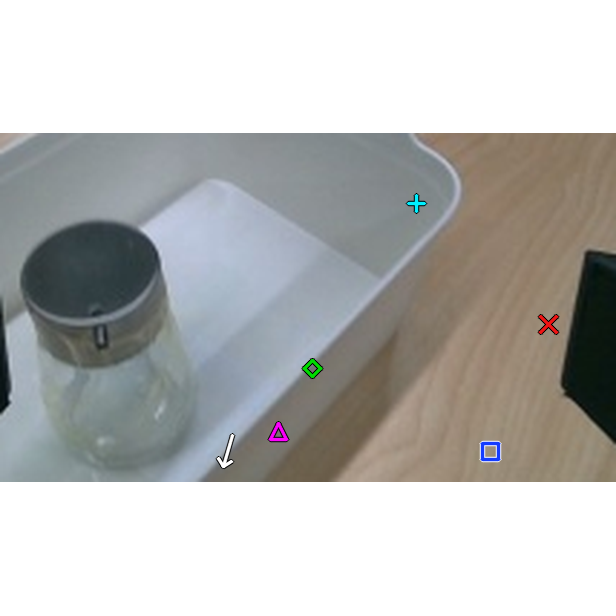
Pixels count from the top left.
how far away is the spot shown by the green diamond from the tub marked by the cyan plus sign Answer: 0.126m.
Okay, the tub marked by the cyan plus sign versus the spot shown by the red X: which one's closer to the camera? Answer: The tub marked by the cyan plus sign.
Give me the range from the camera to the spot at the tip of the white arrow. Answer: 0.208m.
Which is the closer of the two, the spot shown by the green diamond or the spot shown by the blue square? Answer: The spot shown by the green diamond.
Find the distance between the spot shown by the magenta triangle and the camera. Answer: 0.247m.
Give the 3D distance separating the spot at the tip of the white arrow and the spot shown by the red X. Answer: 0.227m.
